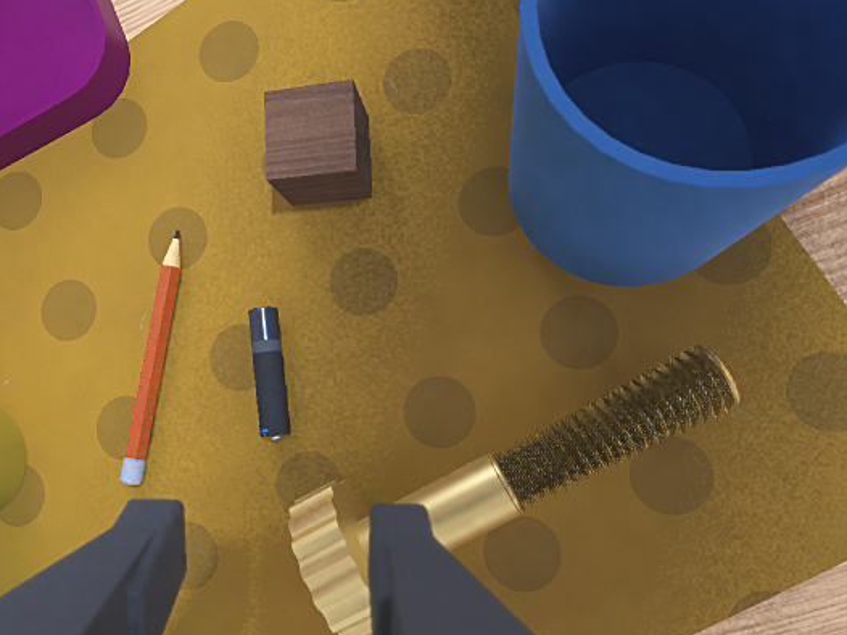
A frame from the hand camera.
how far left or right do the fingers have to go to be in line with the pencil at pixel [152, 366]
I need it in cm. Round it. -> Left: 6 cm
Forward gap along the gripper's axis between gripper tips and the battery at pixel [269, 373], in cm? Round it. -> 12 cm
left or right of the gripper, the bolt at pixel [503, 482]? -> Right
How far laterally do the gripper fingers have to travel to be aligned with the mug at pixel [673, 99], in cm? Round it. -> Right: 12 cm
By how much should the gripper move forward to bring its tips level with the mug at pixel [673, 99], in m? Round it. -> 0.12 m
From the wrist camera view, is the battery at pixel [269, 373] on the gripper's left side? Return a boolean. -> True
